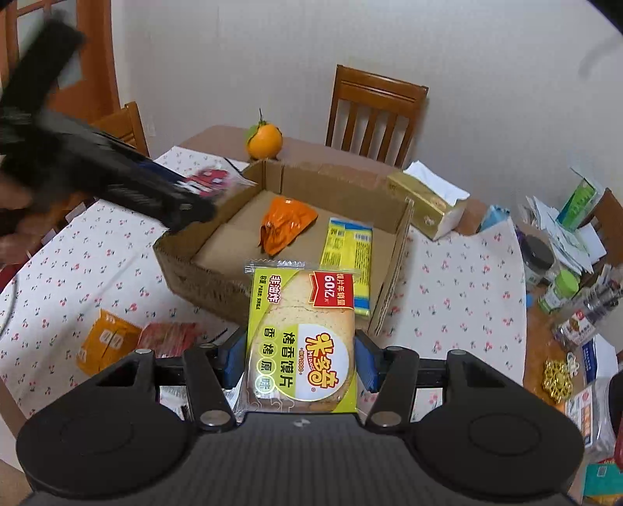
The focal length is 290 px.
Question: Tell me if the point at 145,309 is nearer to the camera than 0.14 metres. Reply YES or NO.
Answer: NO

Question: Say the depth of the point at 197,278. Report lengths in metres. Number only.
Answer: 0.289

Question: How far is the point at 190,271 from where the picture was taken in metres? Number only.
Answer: 0.284

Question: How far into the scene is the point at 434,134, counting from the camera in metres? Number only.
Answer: 1.072

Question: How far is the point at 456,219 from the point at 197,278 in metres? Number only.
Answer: 0.441

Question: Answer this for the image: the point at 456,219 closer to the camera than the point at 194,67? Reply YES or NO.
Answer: YES

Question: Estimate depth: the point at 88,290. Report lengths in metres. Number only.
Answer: 0.331

